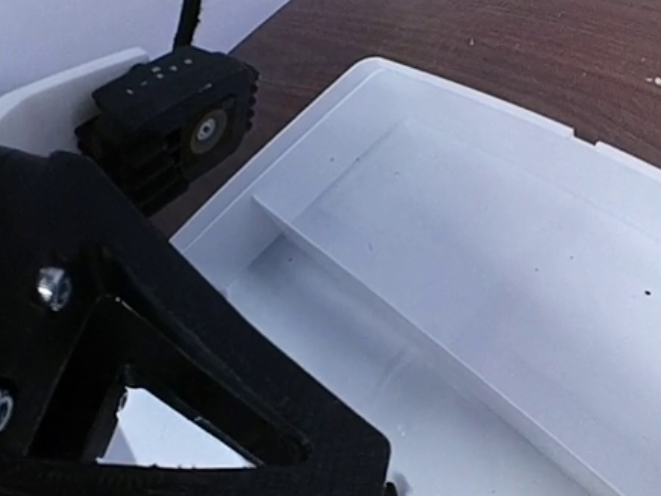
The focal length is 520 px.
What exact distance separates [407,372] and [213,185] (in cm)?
19.9

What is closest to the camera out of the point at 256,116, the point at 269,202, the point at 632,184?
the point at 632,184

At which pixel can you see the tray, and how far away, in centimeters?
(531, 272), 20.7 centimeters

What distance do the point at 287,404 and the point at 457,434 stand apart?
120 millimetres

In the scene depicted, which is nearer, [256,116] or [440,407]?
[440,407]

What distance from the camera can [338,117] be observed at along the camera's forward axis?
271 millimetres

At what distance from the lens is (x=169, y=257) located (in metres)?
0.089

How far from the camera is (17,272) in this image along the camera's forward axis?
71mm

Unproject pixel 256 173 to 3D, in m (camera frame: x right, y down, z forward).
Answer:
(-0.037, -0.038, 0.260)

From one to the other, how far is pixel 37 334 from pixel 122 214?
2.7 centimetres

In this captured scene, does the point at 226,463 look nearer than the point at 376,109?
Yes

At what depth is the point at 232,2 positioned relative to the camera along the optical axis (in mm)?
493

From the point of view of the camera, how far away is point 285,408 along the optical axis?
84mm

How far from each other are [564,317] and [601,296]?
0.71 inches

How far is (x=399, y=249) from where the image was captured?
0.797 feet

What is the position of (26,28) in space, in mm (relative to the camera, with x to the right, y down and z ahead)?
(-271, -204, 382)

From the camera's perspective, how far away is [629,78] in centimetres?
24.8

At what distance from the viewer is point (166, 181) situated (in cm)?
14.1
